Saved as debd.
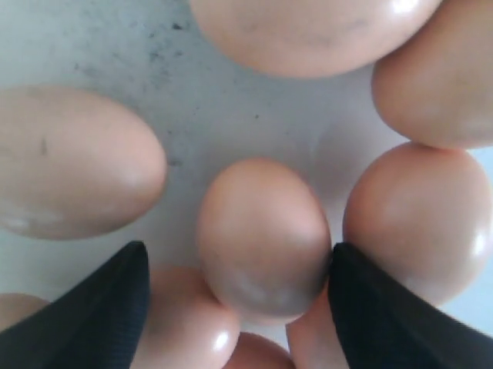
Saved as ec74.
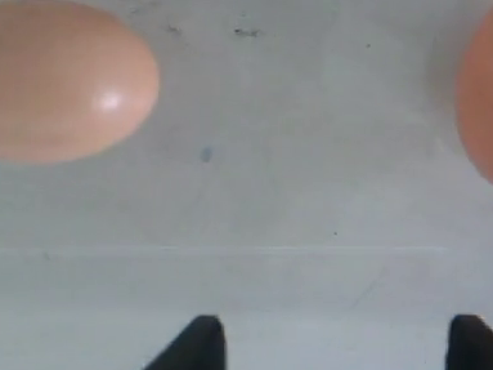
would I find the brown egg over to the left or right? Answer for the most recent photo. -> left
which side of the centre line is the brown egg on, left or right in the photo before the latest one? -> right
